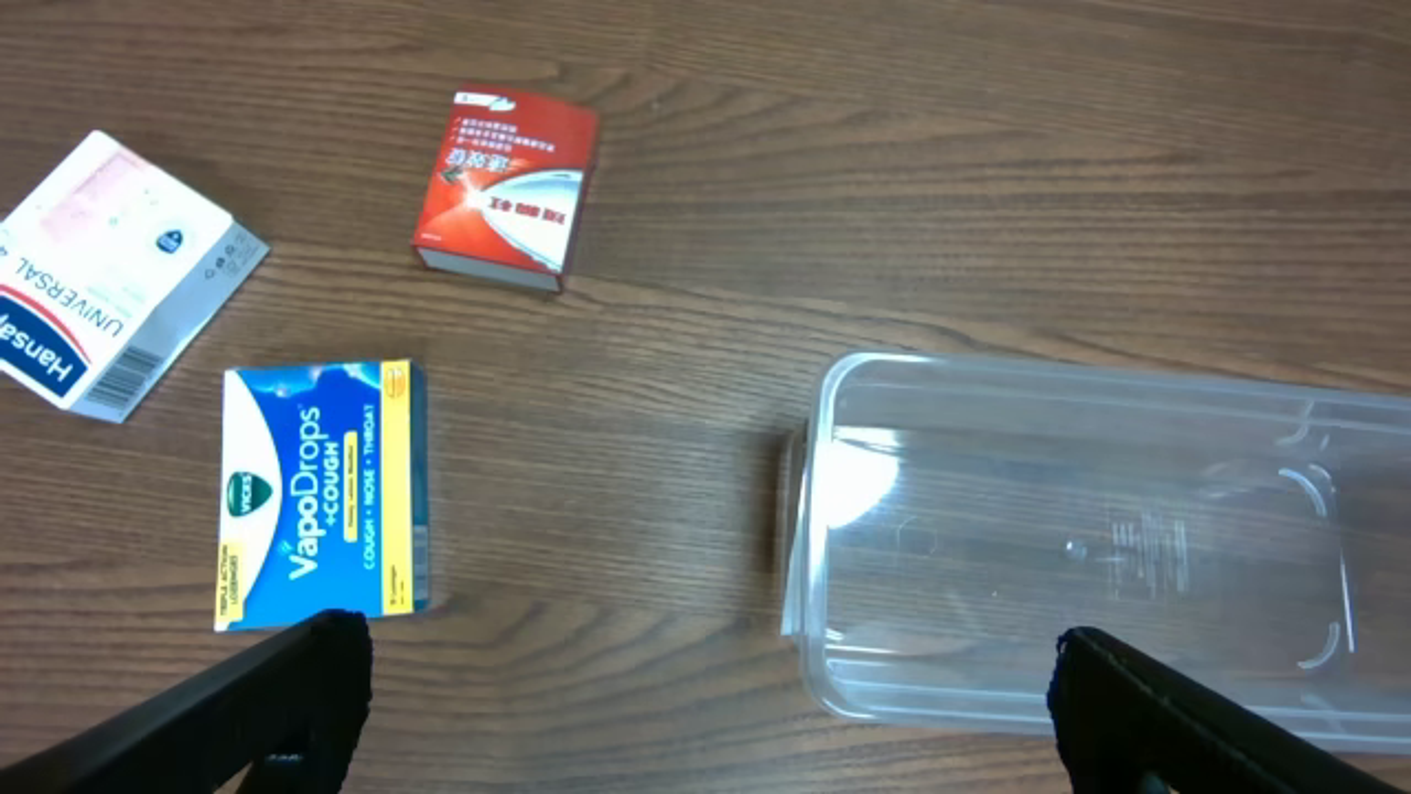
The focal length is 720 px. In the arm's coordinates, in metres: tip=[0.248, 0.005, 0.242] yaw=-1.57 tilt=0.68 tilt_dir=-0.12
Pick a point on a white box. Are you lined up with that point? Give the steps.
White box: pixel (128, 256)
Where the gripper would land, going straight down: (652, 585)
Error right in the image: about -0.235 m
Error up in the image: about 0.139 m
Image right, in the arm's axes = (cos(yaw), sin(yaw)) = (cos(-1.57), sin(-1.57)) = (0.001, -1.000)
Image up, in the arm's axes = (-sin(yaw), cos(yaw)) = (1.000, 0.001)
Move = error right * image right + error up * image up = -0.235 * (0.001, -1.000) + 0.139 * (1.000, 0.001) = (0.139, 0.235) m
Goal = tip + move = (0.248, 0.005) + (0.139, 0.235) = (0.387, 0.240) m
Length of the move = sqrt(0.139^2 + 0.235^2) = 0.273 m
Lined up (within 0.02 m)? 0.273 >= 0.02, so no
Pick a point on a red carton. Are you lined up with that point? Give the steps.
Red carton: pixel (497, 223)
Where the gripper would land, going straight down: (652, 585)
Error right in the image: about -0.077 m
Error up in the image: about 0.164 m
Image right, in the arm's axes = (cos(yaw), sin(yaw)) = (cos(-1.57), sin(-1.57)) = (0.001, -1.000)
Image up, in the arm's axes = (-sin(yaw), cos(yaw)) = (1.000, 0.001)
Move = error right * image right + error up * image up = -0.077 * (0.001, -1.000) + 0.164 * (1.000, 0.001) = (0.164, 0.077) m
Goal = tip + move = (0.248, 0.005) + (0.164, 0.077) = (0.412, 0.082) m
Length of the move = sqrt(0.164^2 + 0.077^2) = 0.181 m
Lined up (within 0.02 m)? 0.181 >= 0.02, so no
